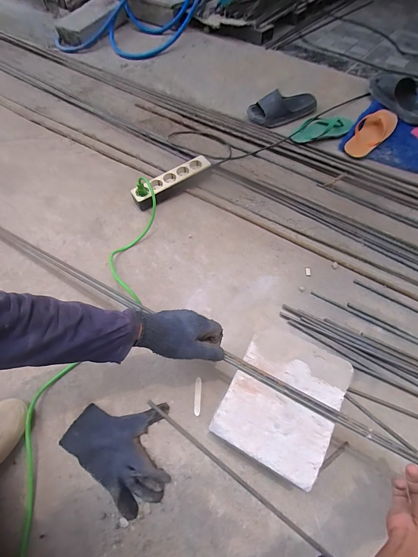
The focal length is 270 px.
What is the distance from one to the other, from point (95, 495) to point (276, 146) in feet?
3.462

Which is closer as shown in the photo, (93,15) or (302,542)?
(302,542)

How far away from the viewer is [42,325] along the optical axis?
0.323 m

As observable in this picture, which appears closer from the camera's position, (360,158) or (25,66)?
(360,158)

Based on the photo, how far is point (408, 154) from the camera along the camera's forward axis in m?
0.907

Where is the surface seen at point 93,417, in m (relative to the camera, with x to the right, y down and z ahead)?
(-0.198, 0.242, 0.472)

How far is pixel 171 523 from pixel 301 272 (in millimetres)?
549

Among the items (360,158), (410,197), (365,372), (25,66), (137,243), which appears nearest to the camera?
(365,372)

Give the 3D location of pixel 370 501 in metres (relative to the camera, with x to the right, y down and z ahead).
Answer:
(0.258, 0.358, 0.415)

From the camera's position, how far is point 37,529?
41.4 centimetres

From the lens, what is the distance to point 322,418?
393mm

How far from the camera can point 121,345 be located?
374 mm

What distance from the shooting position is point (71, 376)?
21.07 inches

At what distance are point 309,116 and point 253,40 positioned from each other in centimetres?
66.7

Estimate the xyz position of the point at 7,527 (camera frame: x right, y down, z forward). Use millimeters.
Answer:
(-306, 381, 419)

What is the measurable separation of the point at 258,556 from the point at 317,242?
2.114 ft

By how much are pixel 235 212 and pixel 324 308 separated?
367 mm

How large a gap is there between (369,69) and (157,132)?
107.9cm

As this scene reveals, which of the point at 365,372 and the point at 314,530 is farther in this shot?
the point at 365,372

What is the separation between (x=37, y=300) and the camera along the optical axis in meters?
0.342

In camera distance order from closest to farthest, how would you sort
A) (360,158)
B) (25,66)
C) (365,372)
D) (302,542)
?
(302,542)
(365,372)
(360,158)
(25,66)

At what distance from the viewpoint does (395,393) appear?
503 mm

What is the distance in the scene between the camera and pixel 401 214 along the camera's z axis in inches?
30.61
